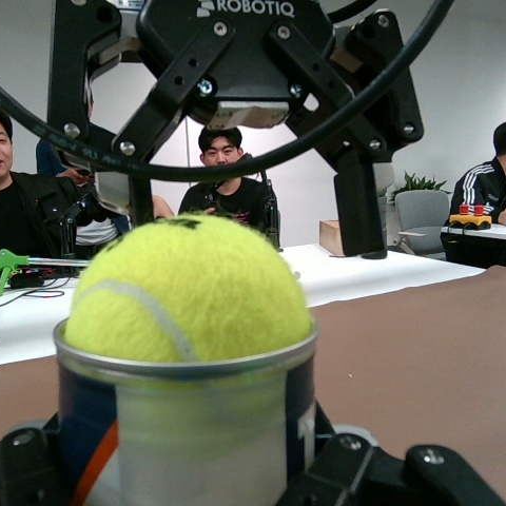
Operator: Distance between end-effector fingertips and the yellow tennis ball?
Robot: roughly 3.7 inches
